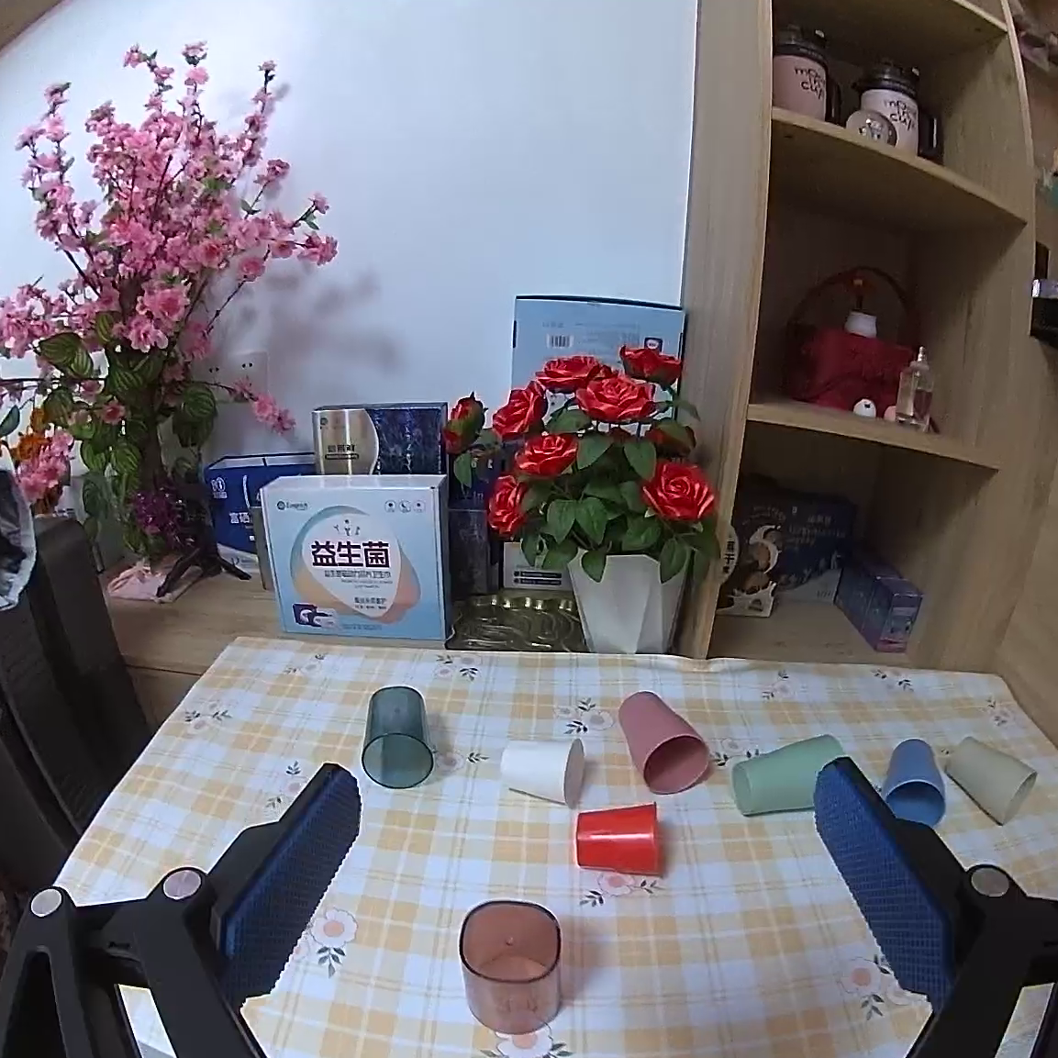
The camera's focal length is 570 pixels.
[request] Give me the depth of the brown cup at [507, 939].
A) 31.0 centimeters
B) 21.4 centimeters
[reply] A) 31.0 centimeters
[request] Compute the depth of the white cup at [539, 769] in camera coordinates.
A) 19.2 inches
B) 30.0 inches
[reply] A) 19.2 inches
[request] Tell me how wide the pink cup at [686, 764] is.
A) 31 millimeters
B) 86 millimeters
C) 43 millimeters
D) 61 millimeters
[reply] D) 61 millimeters
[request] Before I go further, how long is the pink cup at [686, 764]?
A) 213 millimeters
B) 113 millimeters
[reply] B) 113 millimeters
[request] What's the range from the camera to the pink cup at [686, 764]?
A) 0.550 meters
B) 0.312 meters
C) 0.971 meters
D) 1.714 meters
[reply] A) 0.550 meters
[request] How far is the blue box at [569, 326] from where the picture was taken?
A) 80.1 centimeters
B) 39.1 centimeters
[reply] A) 80.1 centimeters
